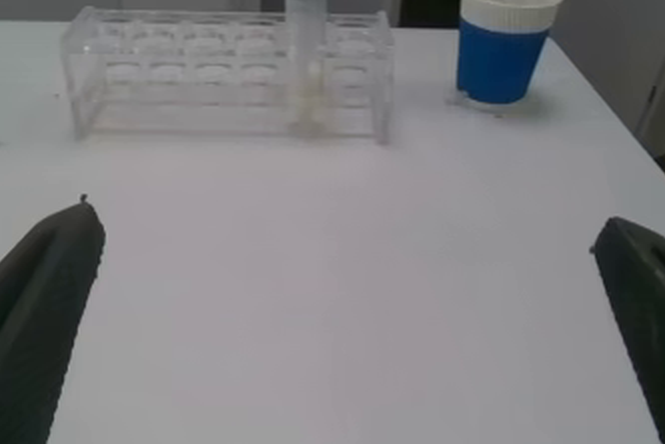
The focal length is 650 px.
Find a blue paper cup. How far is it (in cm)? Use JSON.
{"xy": [506, 25], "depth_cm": 48.8}
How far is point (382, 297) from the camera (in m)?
0.361
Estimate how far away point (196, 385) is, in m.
0.312
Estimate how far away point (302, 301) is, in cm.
35.7
